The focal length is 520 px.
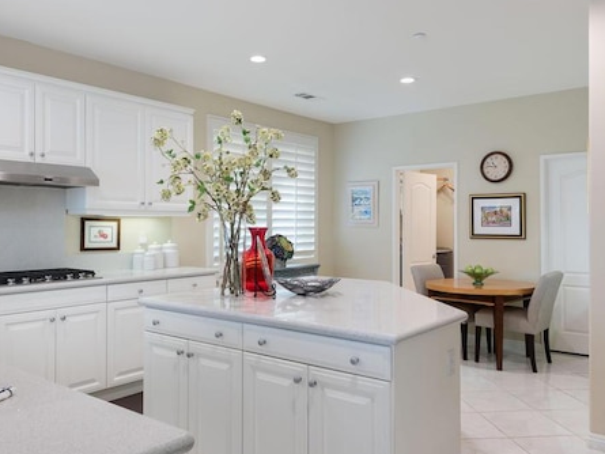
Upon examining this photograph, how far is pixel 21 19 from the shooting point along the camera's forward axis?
11.5 feet

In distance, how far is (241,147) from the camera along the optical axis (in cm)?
563

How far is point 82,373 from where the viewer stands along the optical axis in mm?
3704

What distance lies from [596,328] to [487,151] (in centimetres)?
303

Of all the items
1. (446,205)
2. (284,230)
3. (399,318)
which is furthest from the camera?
(446,205)

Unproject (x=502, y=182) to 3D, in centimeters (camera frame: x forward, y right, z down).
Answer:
(571, 220, -49)

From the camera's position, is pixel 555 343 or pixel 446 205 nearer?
pixel 555 343

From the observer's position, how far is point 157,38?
3.88m

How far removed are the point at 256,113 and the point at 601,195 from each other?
3.82 m

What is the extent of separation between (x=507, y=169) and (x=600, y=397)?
120 inches

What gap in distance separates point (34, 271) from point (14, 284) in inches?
19.7

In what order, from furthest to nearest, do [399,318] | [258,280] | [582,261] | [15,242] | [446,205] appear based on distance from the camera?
1. [446,205]
2. [582,261]
3. [15,242]
4. [258,280]
5. [399,318]

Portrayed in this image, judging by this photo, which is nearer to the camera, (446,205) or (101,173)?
(101,173)

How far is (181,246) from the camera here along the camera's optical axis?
511 cm

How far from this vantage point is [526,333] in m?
4.76

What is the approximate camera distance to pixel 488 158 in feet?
19.0

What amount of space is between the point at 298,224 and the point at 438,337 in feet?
14.2

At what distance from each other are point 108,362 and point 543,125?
4.75m

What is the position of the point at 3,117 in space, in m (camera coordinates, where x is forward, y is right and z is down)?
(3.55, -2.06, -0.76)

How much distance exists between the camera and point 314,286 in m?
2.80

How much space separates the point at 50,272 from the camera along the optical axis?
3.78m

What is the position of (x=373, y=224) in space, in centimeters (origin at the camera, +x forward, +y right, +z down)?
(668, 91, -3)
